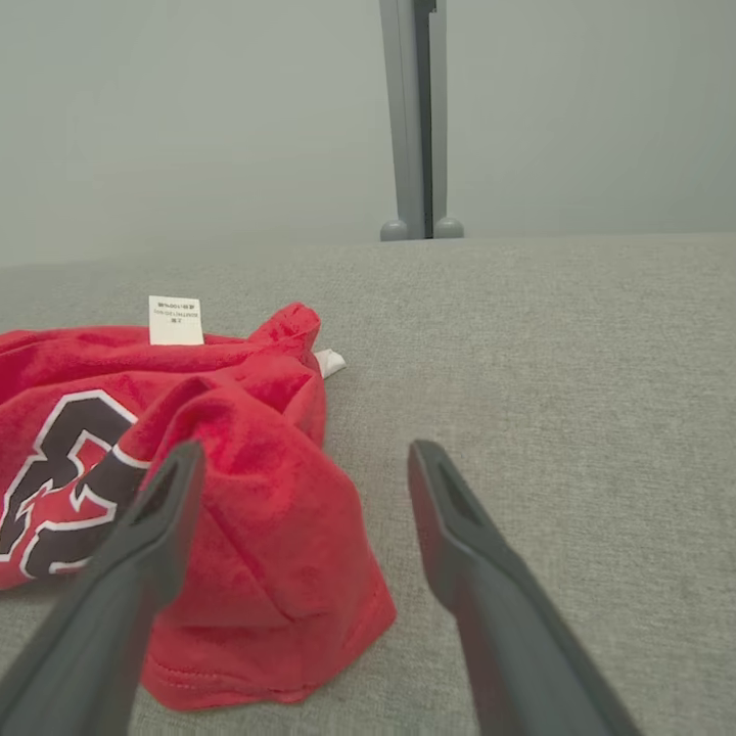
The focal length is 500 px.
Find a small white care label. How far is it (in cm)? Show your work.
Location: (172, 310)
Edges: (149, 319), (200, 319)
Size in the image = 200 − 149 = 51 px
Physical size ≈ 2.4 cm
Depth = focal length × physical size ÷ size in the image = 500 × 2.4 ÷ 51 = 23.5 cm
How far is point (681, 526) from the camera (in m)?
0.171
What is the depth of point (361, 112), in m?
0.605
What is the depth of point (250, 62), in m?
0.600
